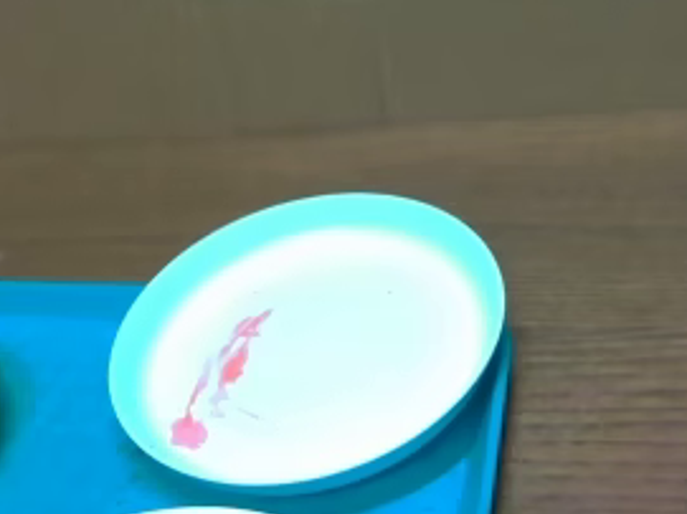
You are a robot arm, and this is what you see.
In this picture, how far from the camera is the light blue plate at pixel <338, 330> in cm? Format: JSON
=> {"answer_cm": 40.1}
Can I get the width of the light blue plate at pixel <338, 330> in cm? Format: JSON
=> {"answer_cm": 18.3}
